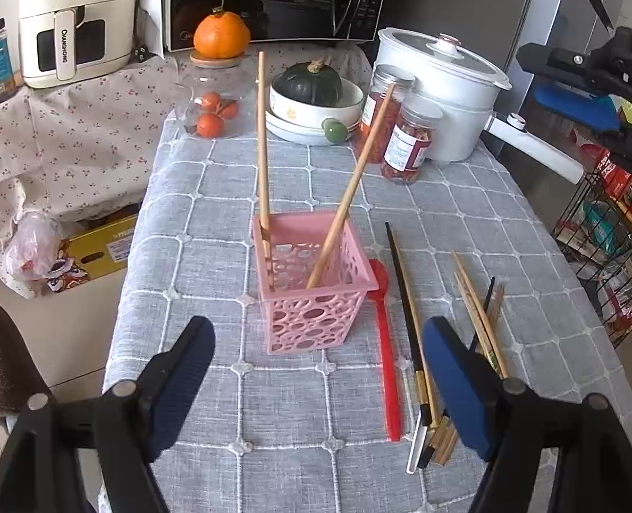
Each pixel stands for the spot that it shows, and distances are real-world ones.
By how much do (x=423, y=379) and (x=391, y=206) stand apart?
0.779 feet

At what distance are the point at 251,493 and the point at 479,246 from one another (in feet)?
1.262

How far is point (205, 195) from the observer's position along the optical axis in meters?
0.380

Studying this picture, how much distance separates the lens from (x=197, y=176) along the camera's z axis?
39.8cm

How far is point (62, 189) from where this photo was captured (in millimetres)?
463

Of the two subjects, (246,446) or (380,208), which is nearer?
(246,446)

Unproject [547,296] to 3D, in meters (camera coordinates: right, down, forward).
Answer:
(0.310, 0.059, 0.356)

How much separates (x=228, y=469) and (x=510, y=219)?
0.493 metres

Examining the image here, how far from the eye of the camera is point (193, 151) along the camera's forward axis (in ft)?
1.420

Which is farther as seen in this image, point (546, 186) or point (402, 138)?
point (546, 186)

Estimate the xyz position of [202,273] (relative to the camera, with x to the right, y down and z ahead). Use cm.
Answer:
(-11.3, 1.8, 31.1)

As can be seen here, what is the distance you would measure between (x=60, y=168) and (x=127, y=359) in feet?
1.438

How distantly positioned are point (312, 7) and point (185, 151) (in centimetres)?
37.0

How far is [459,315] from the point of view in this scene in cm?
32.4

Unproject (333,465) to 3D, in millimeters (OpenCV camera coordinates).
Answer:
(13, 161, 214)

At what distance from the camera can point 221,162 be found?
0.424 metres

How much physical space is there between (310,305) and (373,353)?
104 mm

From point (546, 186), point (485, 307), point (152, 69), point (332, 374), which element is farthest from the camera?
point (546, 186)

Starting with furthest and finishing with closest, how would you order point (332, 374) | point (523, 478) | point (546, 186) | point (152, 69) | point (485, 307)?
1. point (546, 186)
2. point (152, 69)
3. point (485, 307)
4. point (332, 374)
5. point (523, 478)

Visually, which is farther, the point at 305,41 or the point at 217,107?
the point at 305,41

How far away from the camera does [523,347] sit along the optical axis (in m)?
0.303

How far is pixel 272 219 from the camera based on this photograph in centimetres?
24.1

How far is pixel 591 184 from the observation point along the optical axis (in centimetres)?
41.9
